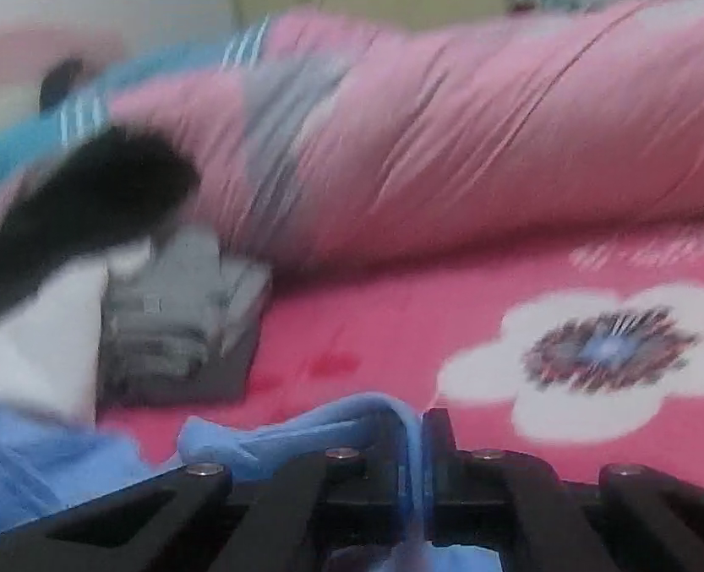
point x=667, y=138 depth value:
59.8 centimetres
depth of point x=615, y=522:
7.8 centimetres
distance camera to point x=256, y=385:
54.7 centimetres
closest between point x=35, y=48 and point x=567, y=343:
Point x=567, y=343
more remote of point x=229, y=89 and point x=221, y=33:
Point x=221, y=33
